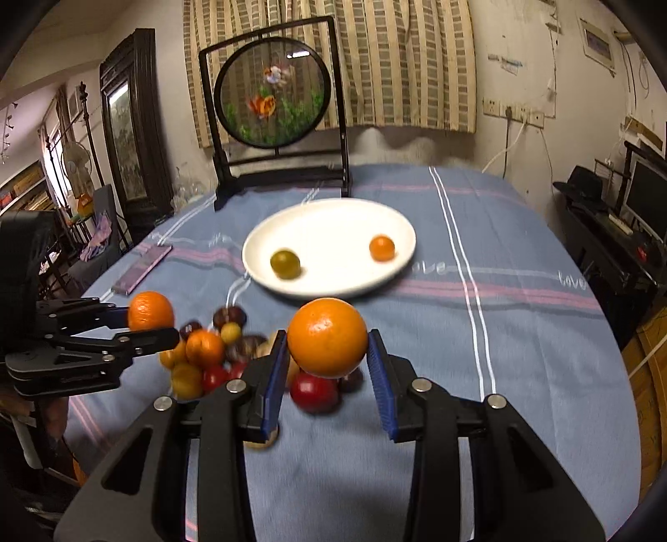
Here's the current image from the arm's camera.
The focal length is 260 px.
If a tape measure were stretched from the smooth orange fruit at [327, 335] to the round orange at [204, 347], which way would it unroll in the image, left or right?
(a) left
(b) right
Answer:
(a)
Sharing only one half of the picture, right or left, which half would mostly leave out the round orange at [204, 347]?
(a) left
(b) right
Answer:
(b)
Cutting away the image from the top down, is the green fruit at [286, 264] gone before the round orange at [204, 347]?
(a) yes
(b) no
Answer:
(a)
